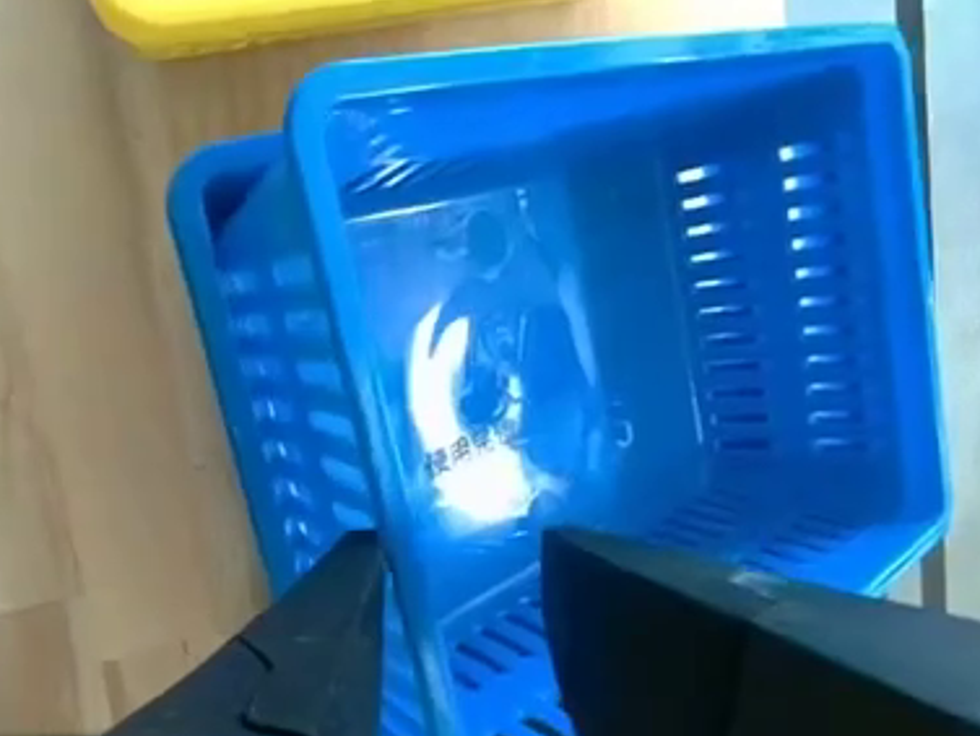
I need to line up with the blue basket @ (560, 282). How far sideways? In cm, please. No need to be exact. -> Right by 5 cm.
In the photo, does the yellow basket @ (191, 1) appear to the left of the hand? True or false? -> True.
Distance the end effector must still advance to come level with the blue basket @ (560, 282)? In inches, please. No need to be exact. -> About 7 in.
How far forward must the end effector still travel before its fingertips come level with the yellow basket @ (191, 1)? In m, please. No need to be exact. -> About 0.06 m.
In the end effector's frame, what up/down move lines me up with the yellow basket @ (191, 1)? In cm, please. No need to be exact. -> Up by 7 cm.
